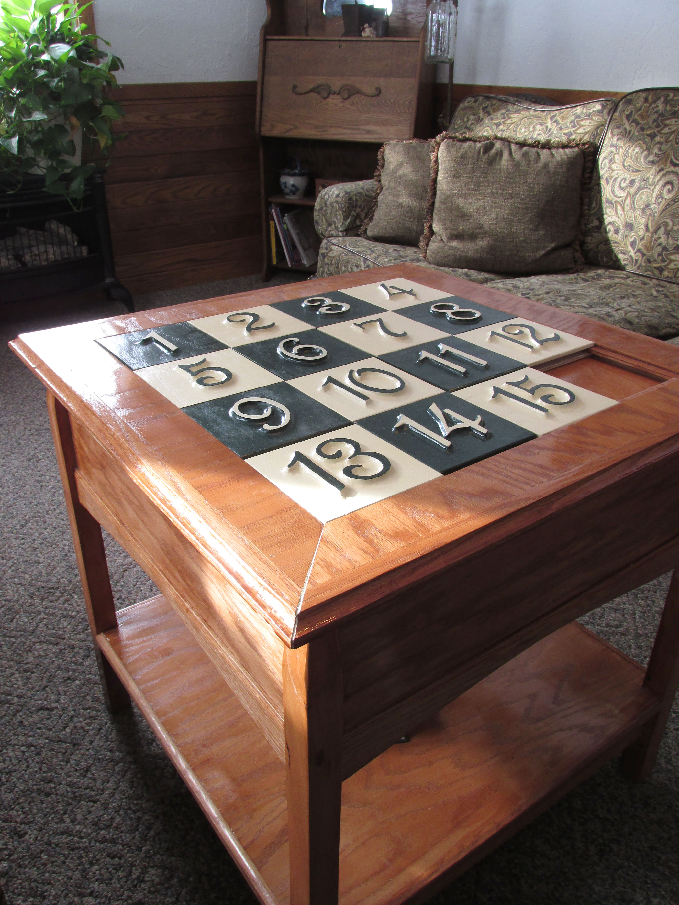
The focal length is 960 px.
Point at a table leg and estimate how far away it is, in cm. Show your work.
Pixel: (88, 553)
Endpoints: (50, 393), (120, 708)
Size in the image = √((120 − 50)² + (708 − 393)²) = 323 px
Actual size ≈ 46.7 cm
Distance = focal length × actual size / size in the image = 960 × 46.7 / 323 = 138.8 cm
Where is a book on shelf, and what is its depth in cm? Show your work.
Pixel: (286, 239)
Endpoints: (272, 204), (296, 266)
Size in the image = √((296 − 272)² + (266 − 204)²) = 66 px
Actual size ≈ 21.4 cm
Distance = focal length × actual size / size in the image = 960 × 21.4 / 66 = 311.3 cm
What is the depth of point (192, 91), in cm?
292.0
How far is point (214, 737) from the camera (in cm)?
130.8
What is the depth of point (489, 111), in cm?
240.6
